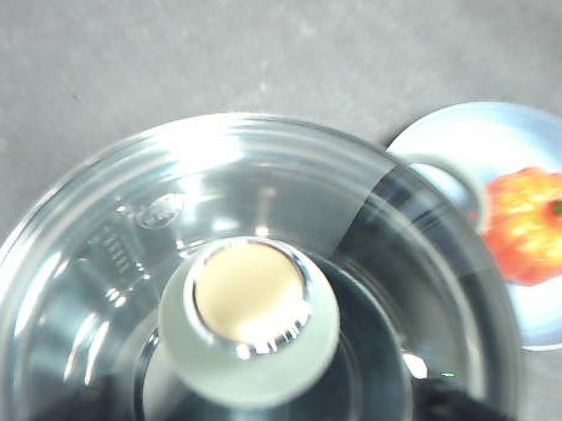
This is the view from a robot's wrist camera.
(1) For a robot that picked up the plate at pixel [484, 138], which way would it carry it to reach the lid at pixel [264, 277], left or right in the frame?
Solution: Left
(2) relative to the camera, is the plate at pixel [484, 138] farther or closer than the lid at pixel [264, 277]?
Solution: Farther
(3) What vertical direction in the picture is the lid at pixel [264, 277] from the plate at pixel [484, 138], up or down?
Solution: Down
